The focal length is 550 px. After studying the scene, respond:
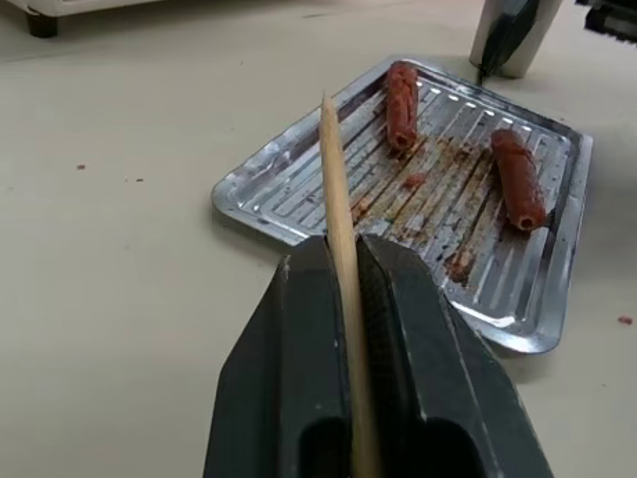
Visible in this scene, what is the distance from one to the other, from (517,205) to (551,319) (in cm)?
7.1

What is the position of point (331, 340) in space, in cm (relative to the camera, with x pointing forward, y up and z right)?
(6.6, -1.2, 0.2)

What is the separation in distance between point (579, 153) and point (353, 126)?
13.5 cm

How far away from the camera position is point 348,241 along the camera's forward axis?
9.4cm

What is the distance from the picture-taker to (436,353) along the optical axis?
0.215ft

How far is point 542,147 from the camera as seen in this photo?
1.109 feet

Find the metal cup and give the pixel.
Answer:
(543, 27)

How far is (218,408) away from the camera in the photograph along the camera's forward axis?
63 mm

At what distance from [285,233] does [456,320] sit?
14.7cm

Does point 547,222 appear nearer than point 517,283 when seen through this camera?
No

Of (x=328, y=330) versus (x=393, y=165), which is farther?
(x=393, y=165)

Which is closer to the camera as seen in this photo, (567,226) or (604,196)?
(567,226)

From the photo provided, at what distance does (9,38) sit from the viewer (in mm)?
317

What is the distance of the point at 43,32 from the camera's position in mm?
326

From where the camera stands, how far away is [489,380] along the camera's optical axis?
0.214 ft

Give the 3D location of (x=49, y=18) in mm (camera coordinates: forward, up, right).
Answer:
(324, 135, -165)

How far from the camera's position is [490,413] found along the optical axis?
61 mm

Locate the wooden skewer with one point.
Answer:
(333,176)

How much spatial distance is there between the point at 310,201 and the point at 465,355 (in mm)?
182
